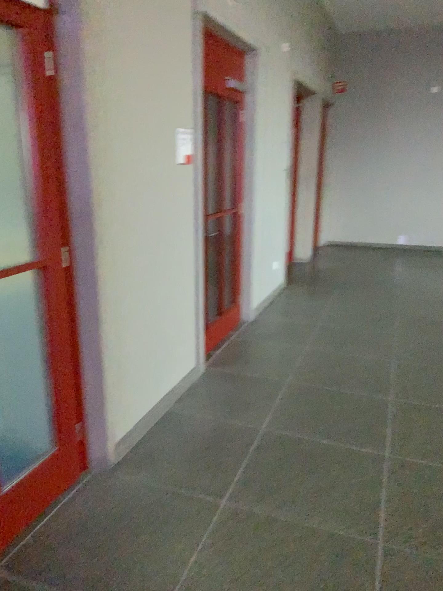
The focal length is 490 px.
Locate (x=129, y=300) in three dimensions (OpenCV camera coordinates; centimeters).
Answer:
(-50, 6, 267)

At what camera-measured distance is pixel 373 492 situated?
2.33 meters

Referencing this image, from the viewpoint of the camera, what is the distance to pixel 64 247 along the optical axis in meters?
2.15

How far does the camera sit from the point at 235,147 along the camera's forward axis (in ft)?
14.1

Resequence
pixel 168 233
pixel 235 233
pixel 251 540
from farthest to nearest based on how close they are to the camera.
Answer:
pixel 235 233 > pixel 168 233 > pixel 251 540

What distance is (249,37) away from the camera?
4.30 metres

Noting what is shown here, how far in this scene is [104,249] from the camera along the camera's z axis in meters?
2.38

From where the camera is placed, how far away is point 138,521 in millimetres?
2127

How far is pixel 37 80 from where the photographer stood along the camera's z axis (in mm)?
1903

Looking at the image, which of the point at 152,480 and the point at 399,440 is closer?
the point at 152,480

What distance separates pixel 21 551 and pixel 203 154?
2666 mm

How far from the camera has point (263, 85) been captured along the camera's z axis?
471 centimetres

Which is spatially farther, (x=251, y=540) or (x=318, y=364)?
(x=318, y=364)

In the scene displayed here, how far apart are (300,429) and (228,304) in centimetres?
181

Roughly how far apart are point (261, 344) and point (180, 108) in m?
2.07

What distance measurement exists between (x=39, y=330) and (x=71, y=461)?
735 mm

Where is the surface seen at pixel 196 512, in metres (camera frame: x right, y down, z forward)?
(-0.11, 1.00, 2.19)

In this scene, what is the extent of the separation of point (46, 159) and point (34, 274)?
1.55 ft

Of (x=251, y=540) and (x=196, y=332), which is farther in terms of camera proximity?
(x=196, y=332)

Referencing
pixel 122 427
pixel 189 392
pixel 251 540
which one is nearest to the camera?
pixel 251 540

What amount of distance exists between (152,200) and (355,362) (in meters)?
2.06

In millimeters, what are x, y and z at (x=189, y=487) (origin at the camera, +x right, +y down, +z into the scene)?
(-151, 953, 2357)

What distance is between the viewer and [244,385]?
346 centimetres
